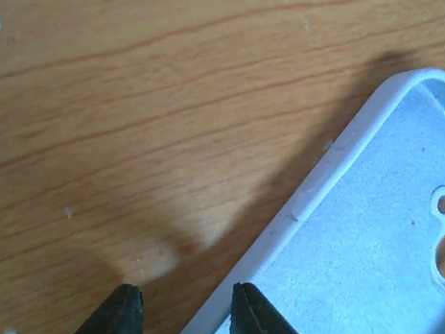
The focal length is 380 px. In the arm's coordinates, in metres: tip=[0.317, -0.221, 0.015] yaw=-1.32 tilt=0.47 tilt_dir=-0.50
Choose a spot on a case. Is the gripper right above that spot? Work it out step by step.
Case: pixel (375, 255)
Spot straight below the gripper: (176, 296)
Gap right in the picture ≈ 0.066 m
Gap up in the picture ≈ 0.006 m
Picture right, in the arm's axes = (cos(yaw), sin(yaw)) = (cos(-1.32), sin(-1.32)) = (0.248, -0.969)
Picture up, in the arm's axes = (-sin(yaw), cos(yaw)) = (0.969, 0.248)
Move = gap right × picture right + gap up × picture up = 0.066 × (0.248, -0.969) + 0.006 × (0.969, 0.248) = (0.022, -0.062) m
Goal = tip + move = (0.317, -0.221) + (0.022, -0.062) = (0.339, -0.283) m
Length of the move = √(0.022² + (-0.062)²) = 0.066 m
Lined up (within 0.02 m)? 0.066 ≥ 0.02, so no
